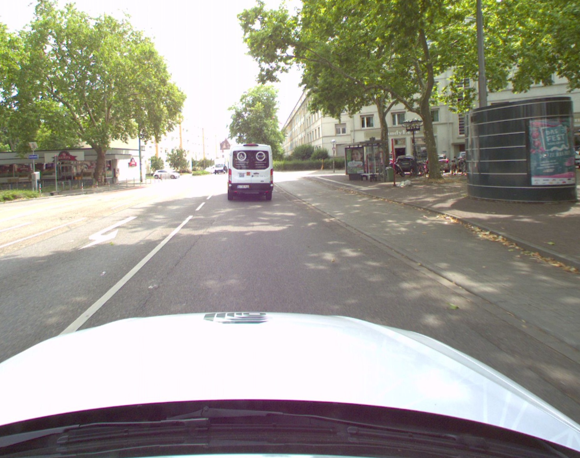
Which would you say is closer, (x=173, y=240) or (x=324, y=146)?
(x=173, y=240)

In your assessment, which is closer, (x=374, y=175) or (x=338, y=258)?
(x=338, y=258)

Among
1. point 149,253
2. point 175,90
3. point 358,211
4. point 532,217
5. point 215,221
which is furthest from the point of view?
point 175,90

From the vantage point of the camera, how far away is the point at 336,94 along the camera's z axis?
26.2 m

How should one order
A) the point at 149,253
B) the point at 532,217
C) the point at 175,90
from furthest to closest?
the point at 175,90 → the point at 532,217 → the point at 149,253

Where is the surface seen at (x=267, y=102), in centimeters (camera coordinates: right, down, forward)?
(-450, -2412, 7157)

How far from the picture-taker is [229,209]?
44.1 feet

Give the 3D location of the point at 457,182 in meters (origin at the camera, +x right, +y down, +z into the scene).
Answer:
(7.81, -2.30, 19.69)

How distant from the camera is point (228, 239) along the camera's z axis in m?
8.19

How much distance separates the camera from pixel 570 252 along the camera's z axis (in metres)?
6.41

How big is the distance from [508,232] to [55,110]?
30.0 m

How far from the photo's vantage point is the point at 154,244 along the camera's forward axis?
7.60 meters

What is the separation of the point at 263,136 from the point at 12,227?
206 feet

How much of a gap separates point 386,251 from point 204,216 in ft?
20.5

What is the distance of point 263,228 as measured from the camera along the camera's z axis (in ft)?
31.4

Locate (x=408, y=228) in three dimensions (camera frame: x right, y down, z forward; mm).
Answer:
(2641, -81, 9456)

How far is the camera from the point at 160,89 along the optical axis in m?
30.5

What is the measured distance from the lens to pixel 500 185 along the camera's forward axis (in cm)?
1189

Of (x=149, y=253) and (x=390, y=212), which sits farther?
(x=390, y=212)

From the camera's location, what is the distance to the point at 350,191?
794 inches

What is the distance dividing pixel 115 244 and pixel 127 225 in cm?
265

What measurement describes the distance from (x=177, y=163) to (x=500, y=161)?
71443 millimetres

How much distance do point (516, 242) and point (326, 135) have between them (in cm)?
5199
